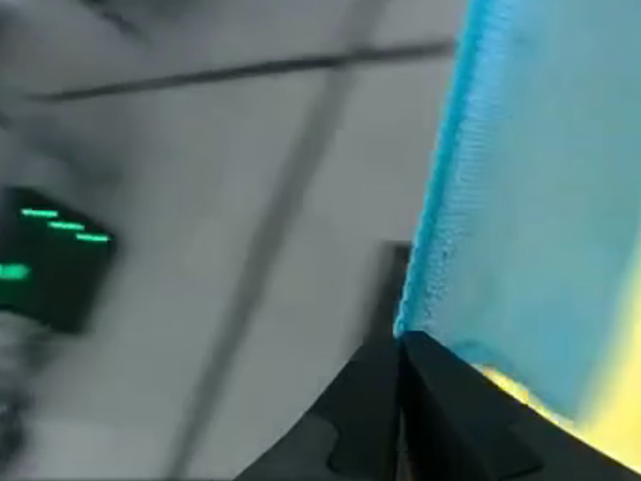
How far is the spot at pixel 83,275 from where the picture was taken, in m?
Around 2.847 meters.
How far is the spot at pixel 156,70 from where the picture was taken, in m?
Around 3.321 meters.
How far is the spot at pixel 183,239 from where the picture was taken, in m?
Around 2.501 meters.
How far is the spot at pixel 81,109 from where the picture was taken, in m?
Around 3.730 meters.
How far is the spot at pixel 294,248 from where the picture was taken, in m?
Around 2.056 meters.
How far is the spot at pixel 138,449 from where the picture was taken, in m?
Around 2.143 meters.
